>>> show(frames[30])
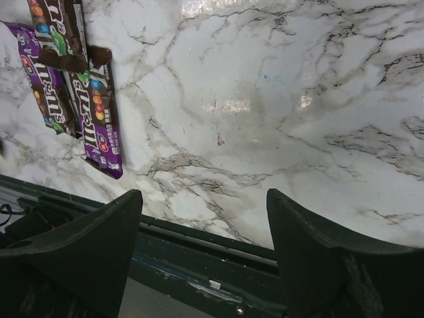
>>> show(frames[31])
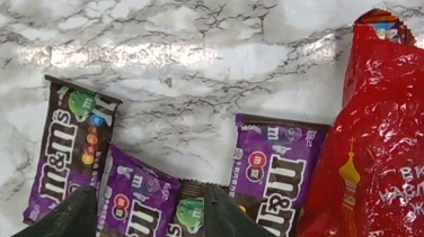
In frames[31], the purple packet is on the right.
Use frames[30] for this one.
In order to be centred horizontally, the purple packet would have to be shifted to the right.
